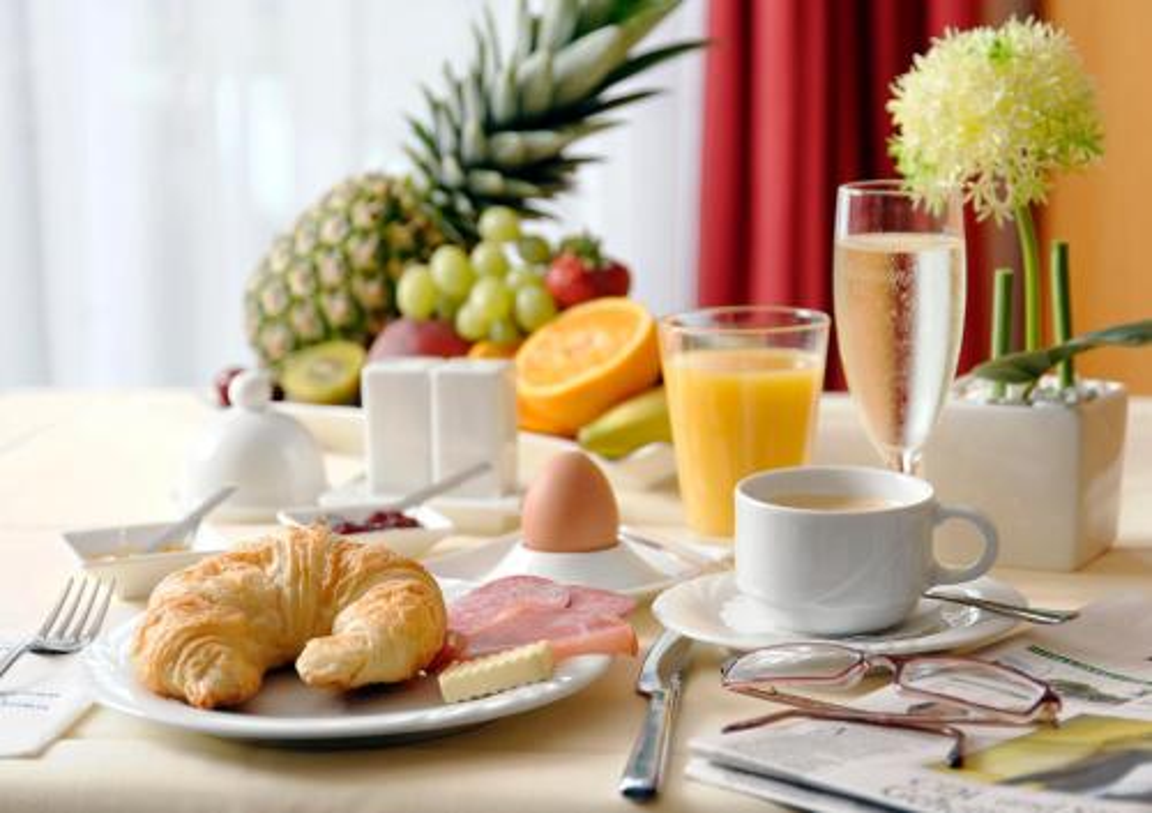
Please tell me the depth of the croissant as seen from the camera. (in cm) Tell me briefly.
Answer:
Estimated at 104.1 centimeters.
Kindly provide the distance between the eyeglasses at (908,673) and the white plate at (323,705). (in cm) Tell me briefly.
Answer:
Close to 22.8 centimeters.
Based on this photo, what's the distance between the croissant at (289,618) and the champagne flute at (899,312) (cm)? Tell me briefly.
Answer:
Somewhere around 36.8 centimeters.
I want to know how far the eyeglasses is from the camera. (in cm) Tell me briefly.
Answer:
Depth: 103.0 centimeters.
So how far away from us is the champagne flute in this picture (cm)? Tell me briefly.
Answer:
Roughly 125.8 centimeters from the viewpoint.
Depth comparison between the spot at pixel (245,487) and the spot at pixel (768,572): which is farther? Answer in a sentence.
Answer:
That's the spot at pixel (245,487).
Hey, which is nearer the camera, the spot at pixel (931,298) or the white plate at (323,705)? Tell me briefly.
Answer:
Closer: the white plate at (323,705)
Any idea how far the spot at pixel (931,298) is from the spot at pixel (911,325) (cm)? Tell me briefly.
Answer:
Close to 1.6 centimeters.
